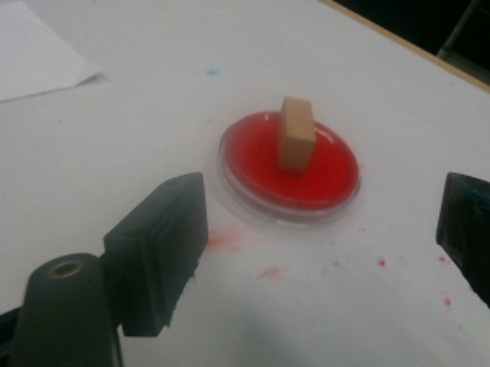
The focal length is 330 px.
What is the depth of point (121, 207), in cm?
14.8
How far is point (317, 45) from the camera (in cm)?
34.1
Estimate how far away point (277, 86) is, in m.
0.26
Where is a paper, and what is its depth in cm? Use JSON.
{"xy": [28, 64], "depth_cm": 19.5}
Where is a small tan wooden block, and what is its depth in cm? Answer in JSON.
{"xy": [297, 138], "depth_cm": 15.7}
